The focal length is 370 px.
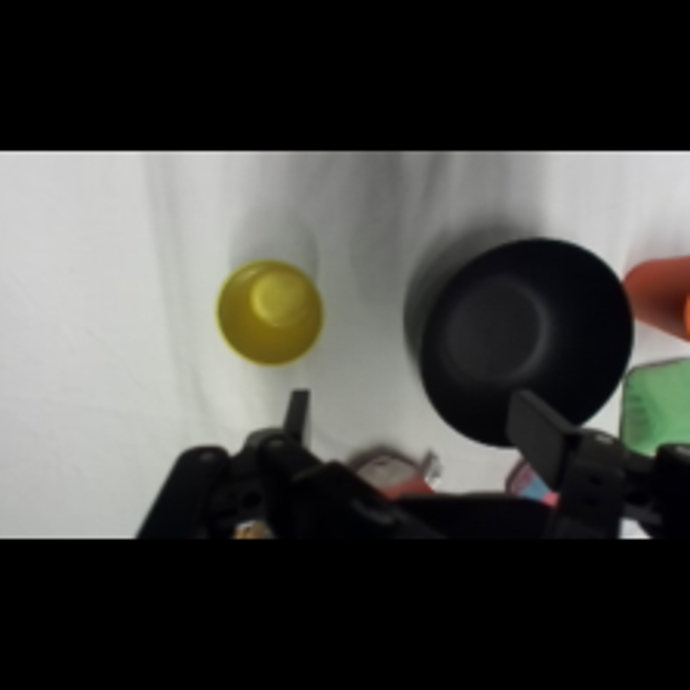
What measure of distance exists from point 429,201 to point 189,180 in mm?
209

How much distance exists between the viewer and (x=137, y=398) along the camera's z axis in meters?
0.368

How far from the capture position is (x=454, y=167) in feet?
1.063

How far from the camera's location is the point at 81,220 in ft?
1.064

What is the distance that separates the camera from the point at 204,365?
14.23 inches

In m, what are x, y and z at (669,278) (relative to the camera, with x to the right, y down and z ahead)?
(0.263, -0.058, 0.303)

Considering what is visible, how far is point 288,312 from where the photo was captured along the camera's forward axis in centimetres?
34.9

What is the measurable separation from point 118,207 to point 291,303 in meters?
0.168

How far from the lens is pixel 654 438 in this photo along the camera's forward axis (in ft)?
1.191

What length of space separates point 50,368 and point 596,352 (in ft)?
1.659

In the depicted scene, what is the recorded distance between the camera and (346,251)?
13.33 inches

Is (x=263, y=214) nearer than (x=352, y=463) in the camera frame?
Yes

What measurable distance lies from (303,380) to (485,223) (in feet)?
0.736

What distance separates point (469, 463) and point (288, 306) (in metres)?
0.254

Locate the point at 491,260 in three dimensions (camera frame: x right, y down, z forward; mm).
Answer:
(122, -75, 313)

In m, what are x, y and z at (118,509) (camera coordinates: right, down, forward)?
(-0.244, 0.172, 0.399)

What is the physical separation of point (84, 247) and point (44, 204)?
0.045m

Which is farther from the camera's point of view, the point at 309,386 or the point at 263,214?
the point at 309,386

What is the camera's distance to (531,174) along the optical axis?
0.328m

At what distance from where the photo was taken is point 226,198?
324 mm
